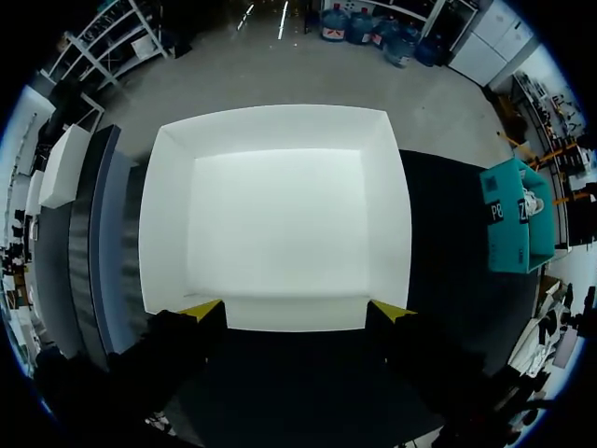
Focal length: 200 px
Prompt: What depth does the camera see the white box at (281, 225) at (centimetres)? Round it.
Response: 37

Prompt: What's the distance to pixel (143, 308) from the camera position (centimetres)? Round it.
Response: 36

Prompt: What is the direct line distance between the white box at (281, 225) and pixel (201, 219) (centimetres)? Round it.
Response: 16

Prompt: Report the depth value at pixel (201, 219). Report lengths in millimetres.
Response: 369

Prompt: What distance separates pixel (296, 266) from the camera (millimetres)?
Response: 360

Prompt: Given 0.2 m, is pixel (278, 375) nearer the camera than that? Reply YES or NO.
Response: NO

